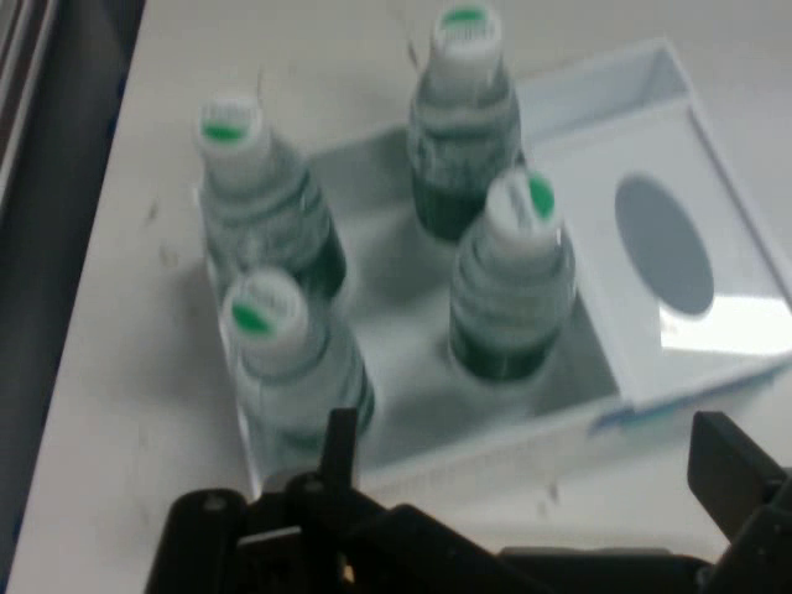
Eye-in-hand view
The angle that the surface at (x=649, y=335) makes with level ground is 3°.
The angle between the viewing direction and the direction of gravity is 22°.
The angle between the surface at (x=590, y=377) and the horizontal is 87°.
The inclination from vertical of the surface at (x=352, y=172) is 3°.
